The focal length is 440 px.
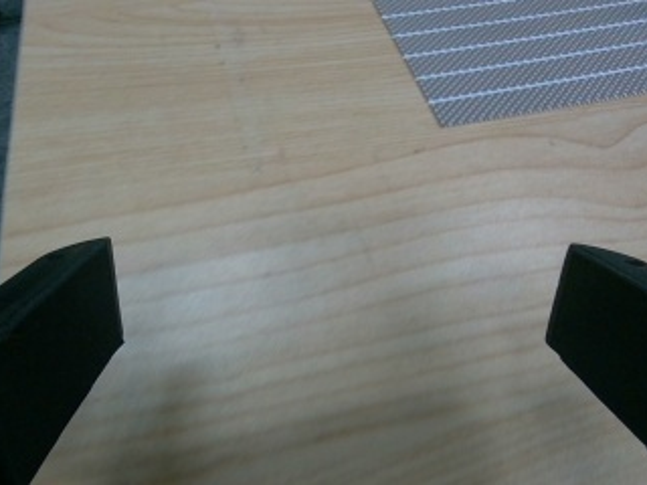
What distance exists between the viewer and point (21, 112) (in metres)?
0.150

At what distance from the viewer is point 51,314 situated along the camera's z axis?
65mm

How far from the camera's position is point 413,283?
12.8cm

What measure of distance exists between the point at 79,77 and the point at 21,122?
1.08 inches

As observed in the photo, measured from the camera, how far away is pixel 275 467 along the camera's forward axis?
10.2 cm

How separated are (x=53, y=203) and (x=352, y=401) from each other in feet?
0.356

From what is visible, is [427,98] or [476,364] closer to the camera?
[476,364]

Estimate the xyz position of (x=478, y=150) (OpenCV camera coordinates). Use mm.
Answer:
(53, -31, 154)

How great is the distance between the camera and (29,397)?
6.0 cm

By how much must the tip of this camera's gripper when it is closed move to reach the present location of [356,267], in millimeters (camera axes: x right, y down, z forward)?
(8, 0, 15)

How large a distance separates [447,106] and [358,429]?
0.116 meters

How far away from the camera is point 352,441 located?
10.7cm

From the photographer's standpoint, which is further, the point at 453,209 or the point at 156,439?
the point at 453,209

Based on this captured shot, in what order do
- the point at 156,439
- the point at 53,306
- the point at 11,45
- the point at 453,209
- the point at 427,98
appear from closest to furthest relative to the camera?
the point at 53,306 → the point at 156,439 → the point at 453,209 → the point at 427,98 → the point at 11,45

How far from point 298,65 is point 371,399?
124mm

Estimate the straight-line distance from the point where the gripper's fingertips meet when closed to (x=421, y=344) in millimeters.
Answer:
32

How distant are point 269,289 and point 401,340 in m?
0.038

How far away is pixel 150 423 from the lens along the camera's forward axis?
0.105 m

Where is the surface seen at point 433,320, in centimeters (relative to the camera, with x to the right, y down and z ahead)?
(3.0, 2.1, 12.3)

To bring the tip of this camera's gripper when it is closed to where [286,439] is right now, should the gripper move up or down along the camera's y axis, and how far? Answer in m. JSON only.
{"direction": "down", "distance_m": 0.040}

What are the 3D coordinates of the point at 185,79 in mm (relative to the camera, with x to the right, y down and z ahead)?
(-52, -61, 162)

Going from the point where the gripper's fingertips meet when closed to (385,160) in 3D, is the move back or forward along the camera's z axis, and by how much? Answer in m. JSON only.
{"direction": "forward", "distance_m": 0.035}

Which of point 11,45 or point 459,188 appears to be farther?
point 11,45

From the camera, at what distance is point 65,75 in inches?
6.28

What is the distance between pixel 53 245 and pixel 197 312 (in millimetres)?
50

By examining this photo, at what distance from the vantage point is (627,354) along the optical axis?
77mm

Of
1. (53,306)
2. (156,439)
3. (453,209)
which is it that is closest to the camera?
(53,306)
